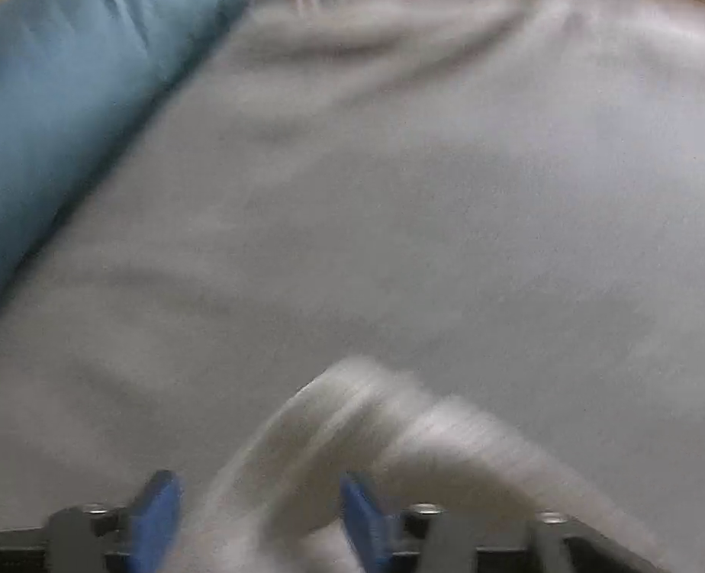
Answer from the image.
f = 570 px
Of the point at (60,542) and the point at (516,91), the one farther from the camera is the point at (516,91).
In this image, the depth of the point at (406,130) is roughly 0.385 metres.
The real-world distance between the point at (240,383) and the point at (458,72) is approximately 0.293 metres.
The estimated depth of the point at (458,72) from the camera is 0.420 metres.
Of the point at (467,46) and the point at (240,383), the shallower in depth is the point at (240,383).
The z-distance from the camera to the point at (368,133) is 0.393 metres.
